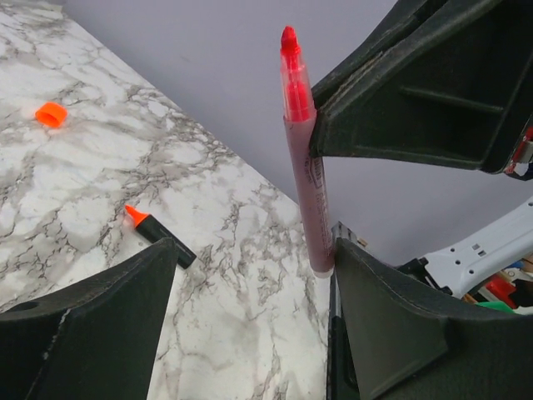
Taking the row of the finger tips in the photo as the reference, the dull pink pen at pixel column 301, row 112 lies above it.
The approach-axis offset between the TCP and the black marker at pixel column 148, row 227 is 5 inches.
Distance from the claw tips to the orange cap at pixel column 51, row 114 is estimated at 15 inches.
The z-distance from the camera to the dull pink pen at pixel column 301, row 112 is 4 inches.
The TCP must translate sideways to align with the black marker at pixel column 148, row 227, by 5 inches left.
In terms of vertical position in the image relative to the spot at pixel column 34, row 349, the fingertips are further up.
